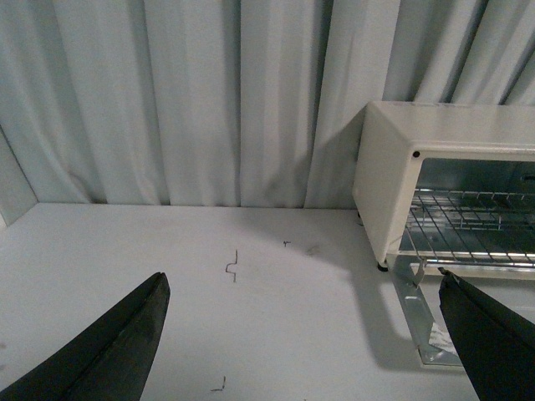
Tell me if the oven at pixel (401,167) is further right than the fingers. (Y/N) Y
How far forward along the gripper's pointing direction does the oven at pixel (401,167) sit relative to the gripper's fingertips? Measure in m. It's 0.280 meters.
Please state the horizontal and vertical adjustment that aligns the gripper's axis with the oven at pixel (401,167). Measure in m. Shift 0.148 meters right and 0.086 meters down.
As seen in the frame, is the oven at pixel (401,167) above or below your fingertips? The oven at pixel (401,167) appears above the fingertips in the frame.
